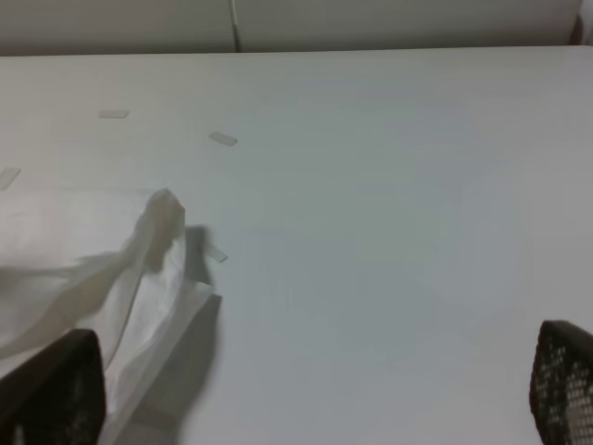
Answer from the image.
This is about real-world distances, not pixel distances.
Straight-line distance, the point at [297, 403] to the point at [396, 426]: 5.8 cm.
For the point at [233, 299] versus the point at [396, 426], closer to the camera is the point at [396, 426].
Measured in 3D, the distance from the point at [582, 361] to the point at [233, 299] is 30.8 cm.
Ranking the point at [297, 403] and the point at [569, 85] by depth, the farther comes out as the point at [569, 85].
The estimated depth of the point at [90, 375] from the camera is 11.1 cm.
